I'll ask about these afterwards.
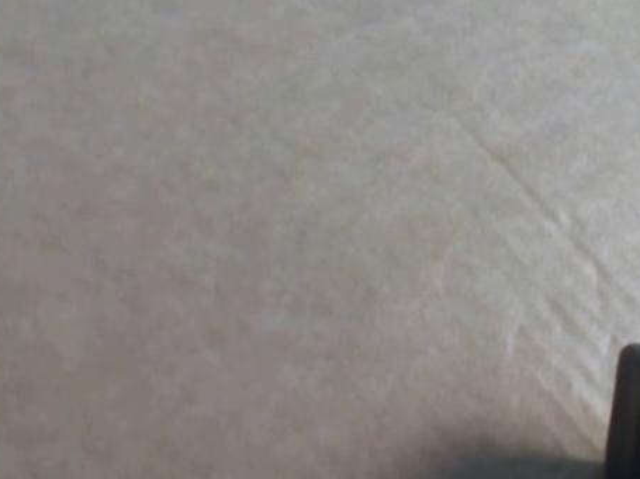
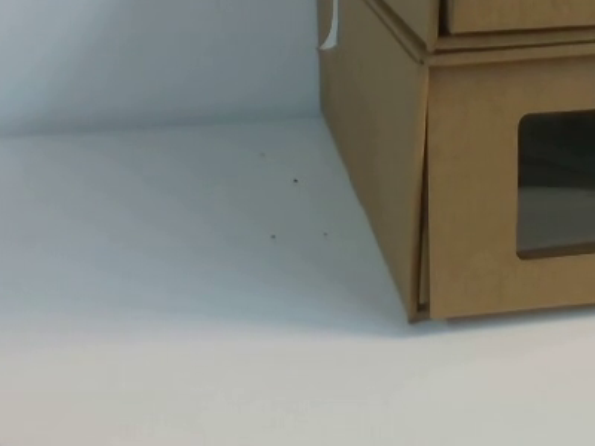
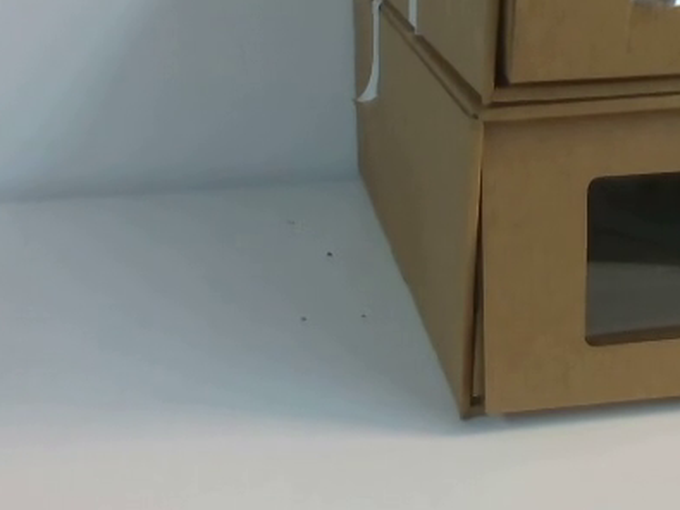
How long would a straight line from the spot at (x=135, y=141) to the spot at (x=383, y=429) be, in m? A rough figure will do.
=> 0.37
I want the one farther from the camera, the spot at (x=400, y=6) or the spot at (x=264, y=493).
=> spot at (x=400, y=6)
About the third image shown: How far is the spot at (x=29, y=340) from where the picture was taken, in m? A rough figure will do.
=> 0.59
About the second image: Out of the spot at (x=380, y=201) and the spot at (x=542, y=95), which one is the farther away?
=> spot at (x=380, y=201)
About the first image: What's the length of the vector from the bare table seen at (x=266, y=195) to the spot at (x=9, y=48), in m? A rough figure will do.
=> 0.05
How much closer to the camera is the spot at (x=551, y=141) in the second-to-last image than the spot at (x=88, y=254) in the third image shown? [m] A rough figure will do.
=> 0.25
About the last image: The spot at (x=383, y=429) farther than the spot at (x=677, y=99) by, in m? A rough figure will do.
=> 0.07
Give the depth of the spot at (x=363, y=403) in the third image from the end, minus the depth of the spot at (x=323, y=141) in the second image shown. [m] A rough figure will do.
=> -0.63
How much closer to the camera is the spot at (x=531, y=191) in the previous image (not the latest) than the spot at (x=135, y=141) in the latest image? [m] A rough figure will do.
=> 0.31
